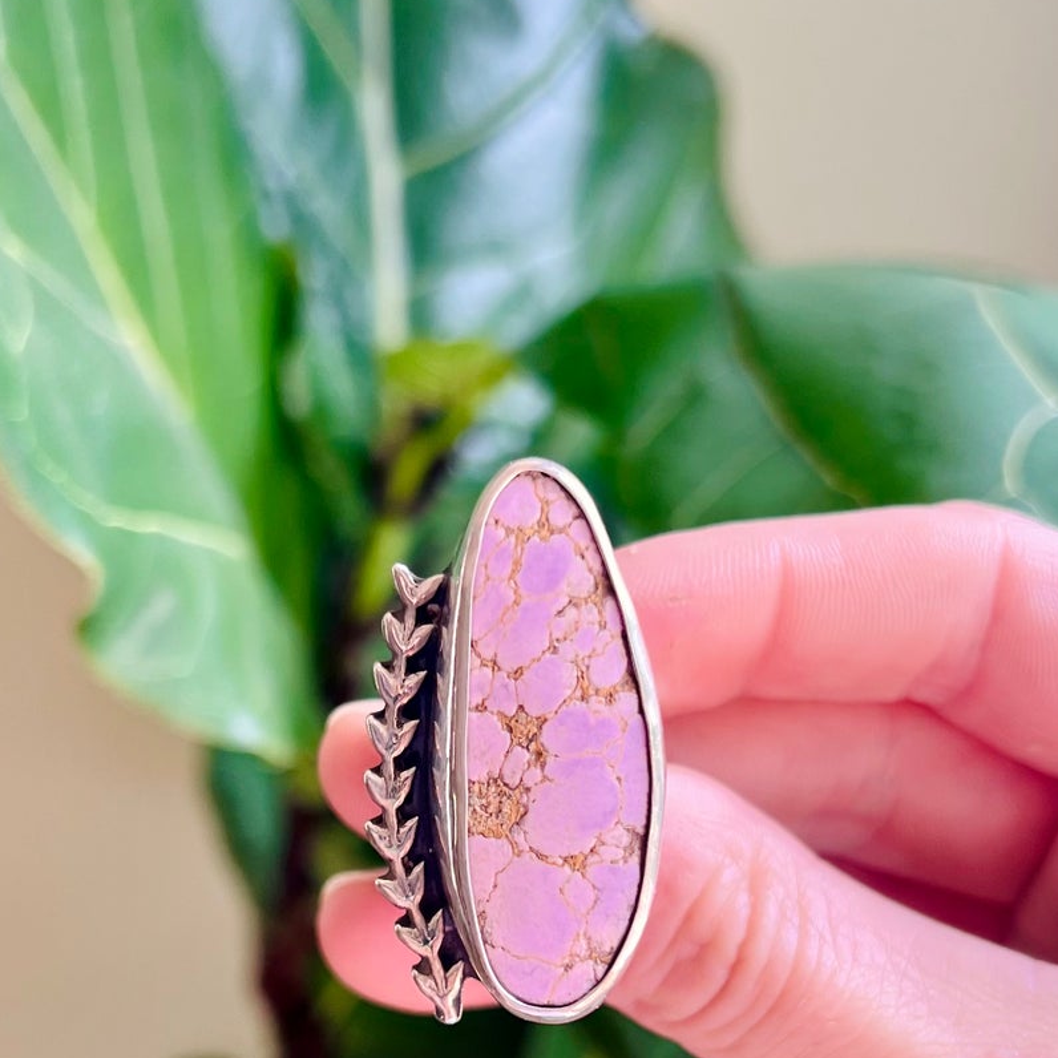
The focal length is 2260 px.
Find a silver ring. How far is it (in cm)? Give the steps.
Location: (520, 755)
Opposite edges: (520, 457), (520, 1016)
Apparent size = 1016 − 457 = 559 px
Physical size ≈ 4.2 cm
Distance from the camera = focal length × physical size ÷ apparent size = 2260 × 4.2 ÷ 559 = 17.0 cm
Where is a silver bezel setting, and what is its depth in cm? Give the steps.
Location: (460, 760)
Opposite edges: (521, 457), (537, 1021)
Apparent size = √((537 − 521)² + (1021 − 457)²) = 564 px
Physical size ≈ 4.2 cm
Distance from the camera = focal length × physical size ÷ apparent size = 2260 × 4.2 ÷ 564 = 16.8 cm
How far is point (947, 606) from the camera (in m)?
0.202
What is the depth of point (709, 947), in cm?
17.5
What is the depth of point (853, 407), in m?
0.200
